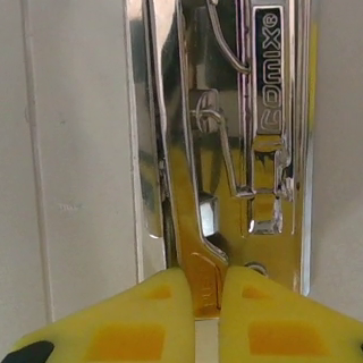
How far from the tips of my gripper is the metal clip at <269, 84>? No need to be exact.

5 cm

